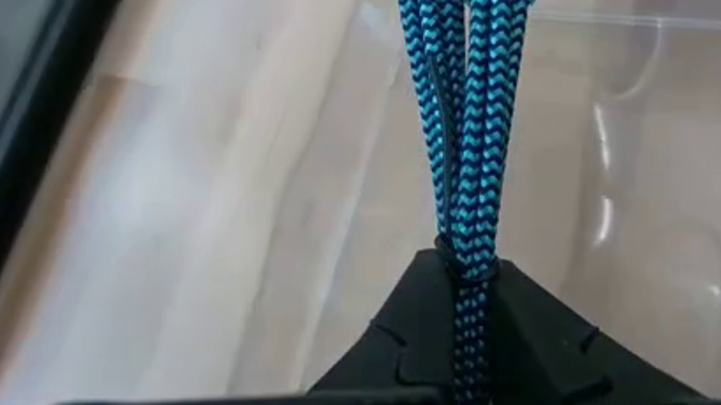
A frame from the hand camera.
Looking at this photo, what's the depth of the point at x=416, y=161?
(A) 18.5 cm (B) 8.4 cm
A
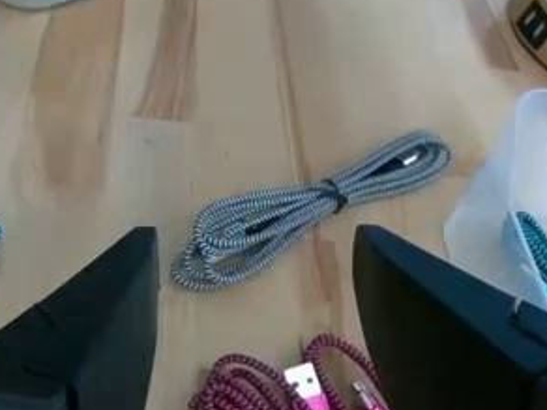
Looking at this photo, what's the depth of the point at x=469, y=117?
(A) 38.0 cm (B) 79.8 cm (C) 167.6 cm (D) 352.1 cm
A
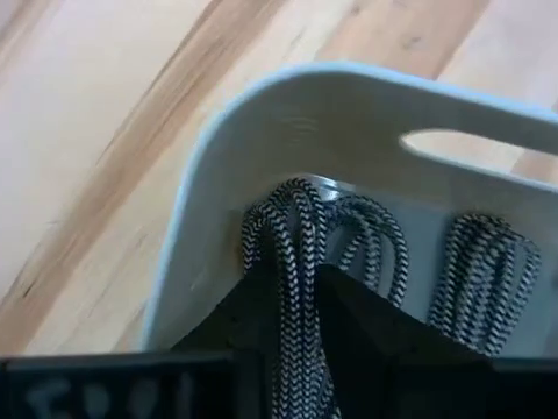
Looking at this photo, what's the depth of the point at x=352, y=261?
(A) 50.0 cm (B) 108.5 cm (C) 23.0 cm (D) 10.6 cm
D
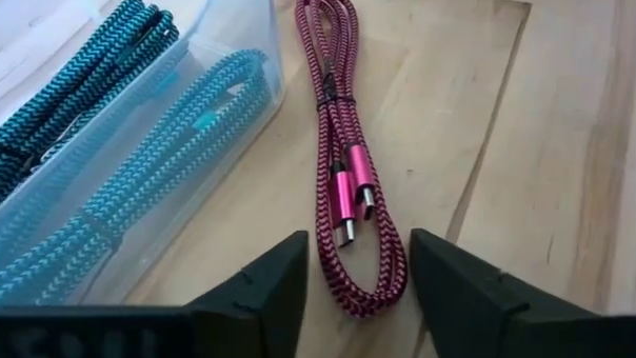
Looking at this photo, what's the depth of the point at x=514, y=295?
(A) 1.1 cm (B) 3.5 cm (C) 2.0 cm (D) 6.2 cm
D
